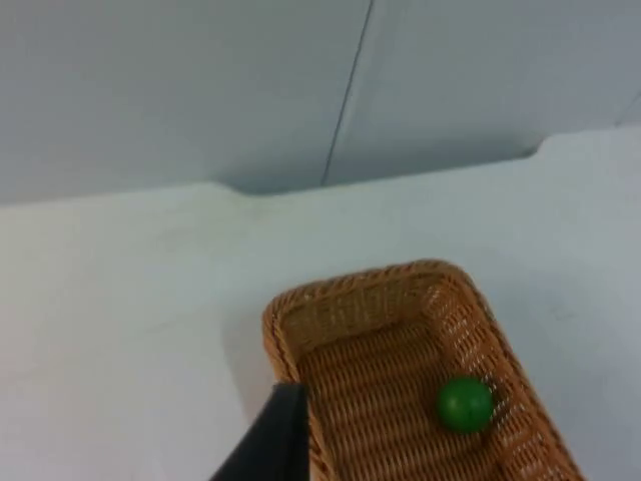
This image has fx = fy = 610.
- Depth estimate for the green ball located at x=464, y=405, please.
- approximately 0.486 metres
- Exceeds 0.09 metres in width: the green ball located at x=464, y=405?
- no
